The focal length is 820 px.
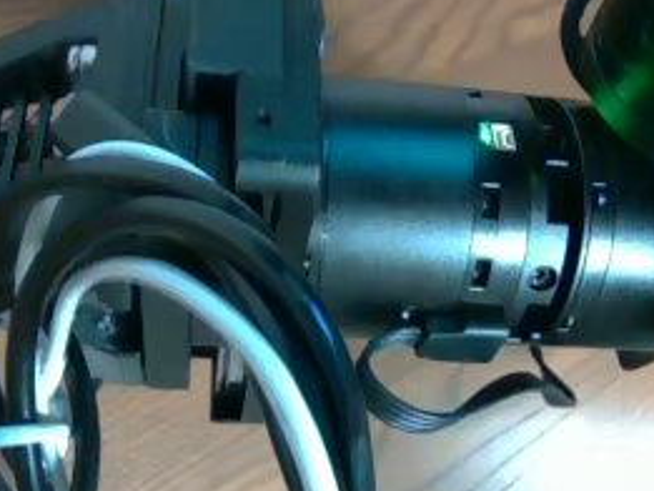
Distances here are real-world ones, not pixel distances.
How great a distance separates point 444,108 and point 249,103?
4.8cm

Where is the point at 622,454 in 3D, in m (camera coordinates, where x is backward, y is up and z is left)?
(-0.638, -0.169, -0.238)

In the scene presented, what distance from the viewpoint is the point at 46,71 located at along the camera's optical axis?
163 millimetres

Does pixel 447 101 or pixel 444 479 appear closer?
pixel 447 101

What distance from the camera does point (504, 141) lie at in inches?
6.19

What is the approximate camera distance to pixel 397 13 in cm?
54.2

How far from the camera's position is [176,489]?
0.375 metres

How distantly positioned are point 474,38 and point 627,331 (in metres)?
0.462

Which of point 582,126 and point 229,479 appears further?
point 229,479

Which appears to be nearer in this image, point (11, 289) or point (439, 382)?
point (11, 289)

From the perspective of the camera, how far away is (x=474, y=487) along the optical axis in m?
0.514

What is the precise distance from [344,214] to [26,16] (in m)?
0.277

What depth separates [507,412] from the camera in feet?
1.799

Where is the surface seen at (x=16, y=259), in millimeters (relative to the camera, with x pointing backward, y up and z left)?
(-134, -2, 50)

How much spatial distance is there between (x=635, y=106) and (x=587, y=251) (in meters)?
0.029

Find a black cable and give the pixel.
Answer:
(18, 311)

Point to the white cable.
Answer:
(294, 424)

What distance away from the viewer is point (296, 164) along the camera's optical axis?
0.402 feet

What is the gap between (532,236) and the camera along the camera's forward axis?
155 millimetres
